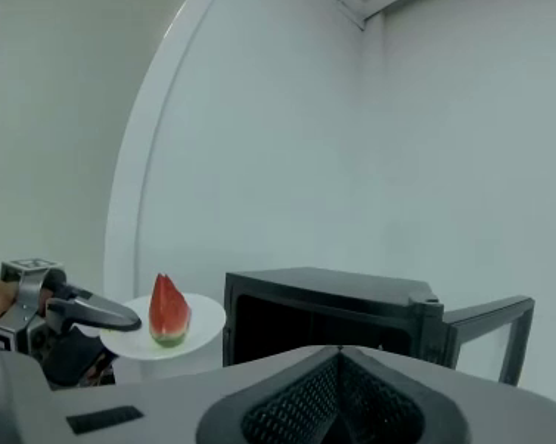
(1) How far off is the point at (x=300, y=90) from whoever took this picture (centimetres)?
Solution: Depth: 98.8cm.
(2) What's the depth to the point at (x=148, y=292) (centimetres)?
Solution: Looks like 69.4cm.
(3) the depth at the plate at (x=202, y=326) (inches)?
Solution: Depth: 10.2in.
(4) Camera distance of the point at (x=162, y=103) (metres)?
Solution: Its depth is about 0.735m.
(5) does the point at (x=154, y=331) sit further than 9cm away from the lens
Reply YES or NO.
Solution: YES.
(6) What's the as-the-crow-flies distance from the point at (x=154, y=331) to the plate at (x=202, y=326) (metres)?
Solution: They're about 0.057m apart.
